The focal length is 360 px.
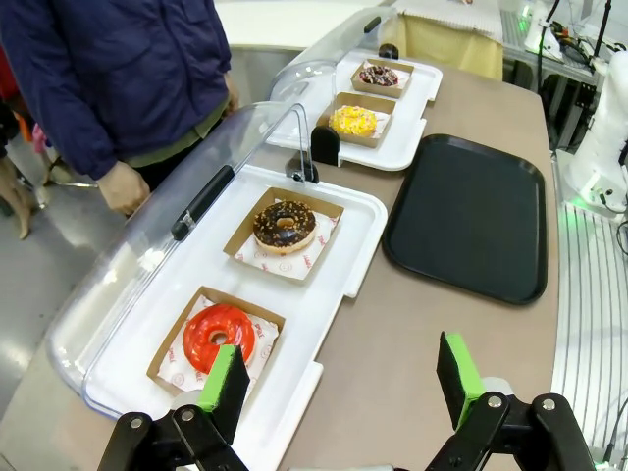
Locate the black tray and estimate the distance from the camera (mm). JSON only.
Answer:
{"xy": [470, 216], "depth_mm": 548}

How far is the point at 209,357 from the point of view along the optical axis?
1.280ft

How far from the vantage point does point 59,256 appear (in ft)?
5.683

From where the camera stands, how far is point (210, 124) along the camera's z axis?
0.784 m

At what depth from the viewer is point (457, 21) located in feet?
3.508

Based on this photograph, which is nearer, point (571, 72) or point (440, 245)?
point (440, 245)

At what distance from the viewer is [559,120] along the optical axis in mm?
1290

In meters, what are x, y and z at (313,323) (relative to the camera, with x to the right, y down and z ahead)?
(0.000, 0.106, 0.449)

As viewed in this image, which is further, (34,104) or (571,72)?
(571,72)

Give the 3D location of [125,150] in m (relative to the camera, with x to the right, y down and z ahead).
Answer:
(-0.402, -0.192, 0.669)

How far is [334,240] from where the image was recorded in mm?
529

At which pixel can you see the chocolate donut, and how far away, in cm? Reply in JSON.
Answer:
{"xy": [284, 226], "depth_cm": 52.0}

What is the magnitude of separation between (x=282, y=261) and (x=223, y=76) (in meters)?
0.524

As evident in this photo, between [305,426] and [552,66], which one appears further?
[552,66]

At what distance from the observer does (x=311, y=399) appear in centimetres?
39.1

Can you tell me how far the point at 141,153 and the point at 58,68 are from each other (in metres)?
0.270

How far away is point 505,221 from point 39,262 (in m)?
2.320

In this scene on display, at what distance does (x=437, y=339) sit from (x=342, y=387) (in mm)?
136

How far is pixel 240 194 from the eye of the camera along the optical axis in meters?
0.607
